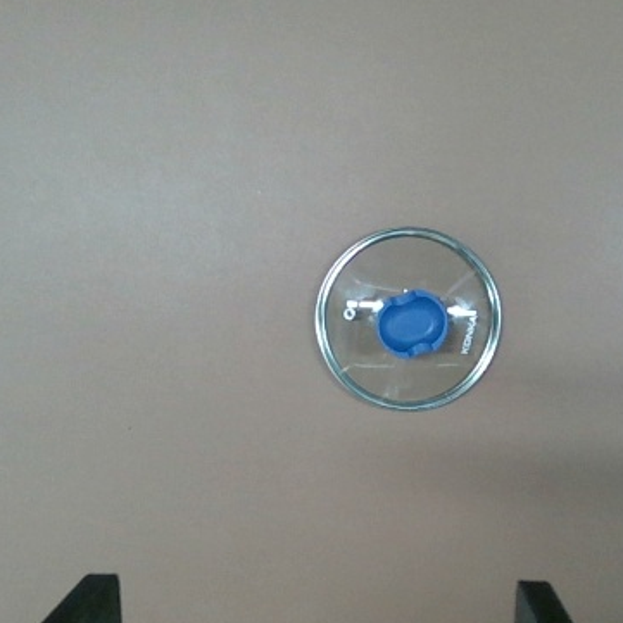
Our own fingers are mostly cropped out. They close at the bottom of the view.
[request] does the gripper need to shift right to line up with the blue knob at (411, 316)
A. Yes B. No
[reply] A
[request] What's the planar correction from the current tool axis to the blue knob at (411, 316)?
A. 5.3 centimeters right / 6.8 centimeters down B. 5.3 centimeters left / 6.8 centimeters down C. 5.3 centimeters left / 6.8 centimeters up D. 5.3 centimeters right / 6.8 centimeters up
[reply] D
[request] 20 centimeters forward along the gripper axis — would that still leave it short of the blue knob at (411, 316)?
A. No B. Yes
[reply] B
